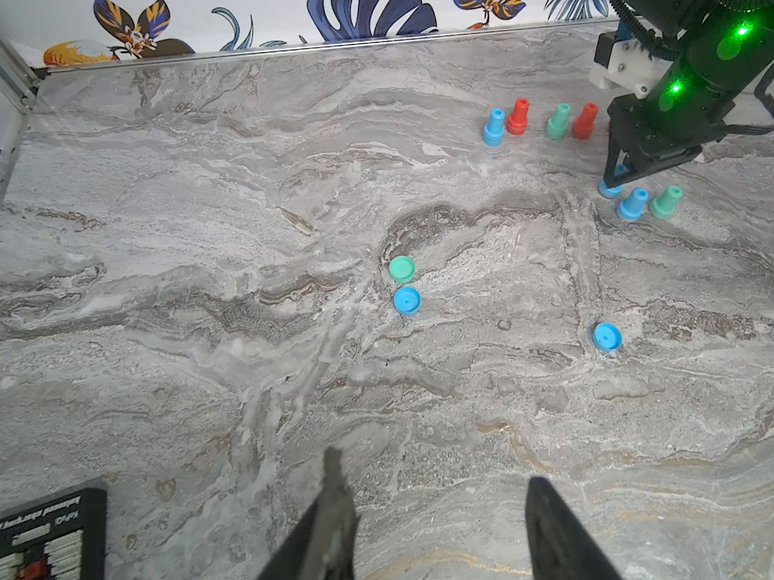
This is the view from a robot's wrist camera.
Does the hand's line of travel pass the green cap seen at (403, 267) at a distance of 50 millimeters or less? -> No.
After going 100 millimeters forward, am I still short of the green cap seen at (403, 267)? -> Yes.
